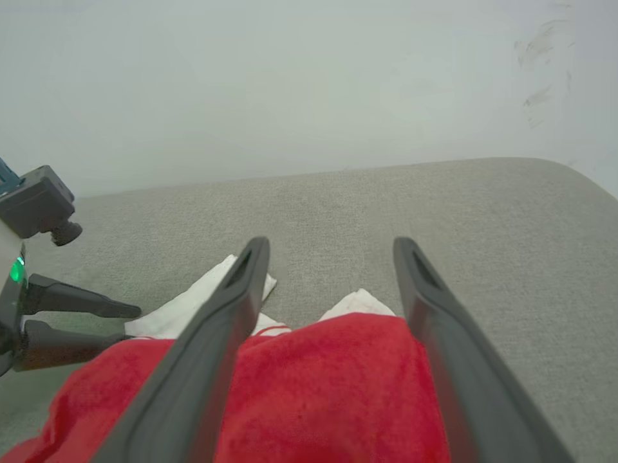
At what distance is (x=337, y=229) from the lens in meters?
0.333

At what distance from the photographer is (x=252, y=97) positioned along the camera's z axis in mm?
556

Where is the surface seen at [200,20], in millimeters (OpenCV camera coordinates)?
(-169, -329, 487)

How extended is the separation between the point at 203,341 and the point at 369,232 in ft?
0.873

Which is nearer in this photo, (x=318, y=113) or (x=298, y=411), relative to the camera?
(x=298, y=411)

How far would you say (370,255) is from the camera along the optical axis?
11.60 inches

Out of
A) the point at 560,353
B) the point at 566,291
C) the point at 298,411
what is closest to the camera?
the point at 298,411

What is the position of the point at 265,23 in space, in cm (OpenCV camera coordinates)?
(-6.8, -32.6, 48.6)

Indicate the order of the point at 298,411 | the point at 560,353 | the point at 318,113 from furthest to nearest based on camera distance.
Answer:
the point at 318,113
the point at 560,353
the point at 298,411

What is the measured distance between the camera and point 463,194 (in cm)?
36.2

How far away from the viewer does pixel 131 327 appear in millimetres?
267

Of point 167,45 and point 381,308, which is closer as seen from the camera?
point 381,308

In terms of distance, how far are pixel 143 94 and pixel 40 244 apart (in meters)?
0.312

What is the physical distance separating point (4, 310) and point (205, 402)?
204 mm

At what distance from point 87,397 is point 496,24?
0.669m

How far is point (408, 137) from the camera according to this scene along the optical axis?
58.9cm

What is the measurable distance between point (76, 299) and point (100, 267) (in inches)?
3.87

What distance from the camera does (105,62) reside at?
1.734ft

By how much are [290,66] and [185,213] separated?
30.6 centimetres

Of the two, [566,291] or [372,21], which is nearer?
[566,291]

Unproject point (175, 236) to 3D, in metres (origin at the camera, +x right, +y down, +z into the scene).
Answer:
(-0.149, 0.005, 0.360)

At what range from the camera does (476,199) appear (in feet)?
1.150

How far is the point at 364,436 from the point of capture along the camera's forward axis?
0.517ft
